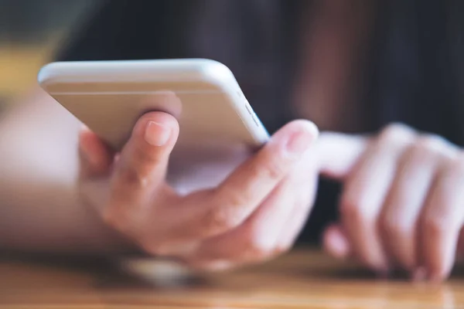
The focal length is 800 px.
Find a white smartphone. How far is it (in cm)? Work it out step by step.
Pixel: (171, 94)
Opposite edges: (39, 73), (268, 137)
Apparent size = sqrt((268 - 39)^2 + (137 - 73)^2) = 238 px
True size: about 8.3 cm
Depth = focal length * true size / apparent size = 800 * 8.3 / 238 = 27.9 cm
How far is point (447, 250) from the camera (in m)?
0.391
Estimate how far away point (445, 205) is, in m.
0.389
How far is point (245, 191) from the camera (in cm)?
32.3
